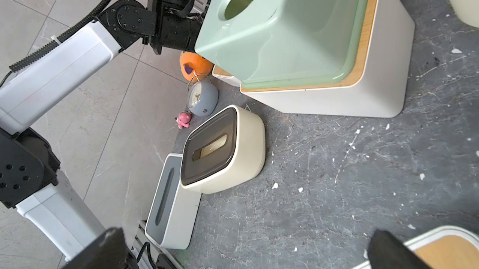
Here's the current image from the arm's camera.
**Question:** how far sideways is the pale green box at x=280, y=33 from the tool tip
Answer in a sentence.
**Answer:** With respect to the gripper tips, the lateral displacement of the pale green box at x=280, y=33 is 2.4 centimeters to the right.

**Question:** would 30 centimeters of forward travel leave the gripper short of the pale green box at x=280, y=33
**Answer:** no

**Question:** Relative to the claw's center line in the wrist camera, how far up or down is the pale green box at x=280, y=33? Answer in a sentence.
**Answer:** For the arm to point straight at the pale green box at x=280, y=33, its up/down shift in the gripper's own frame is 3.5 centimeters up.

